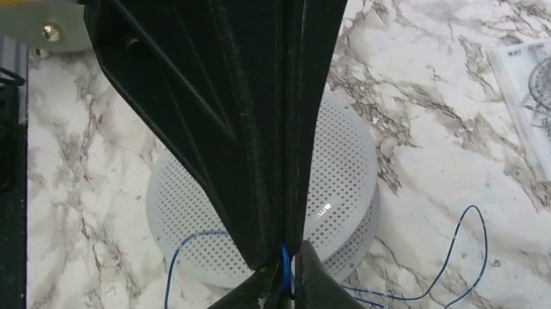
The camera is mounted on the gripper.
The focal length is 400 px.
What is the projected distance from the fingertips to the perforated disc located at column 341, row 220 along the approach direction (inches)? About 3.8 inches.
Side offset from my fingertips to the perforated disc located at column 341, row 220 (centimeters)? That's 3.0 centimeters right.
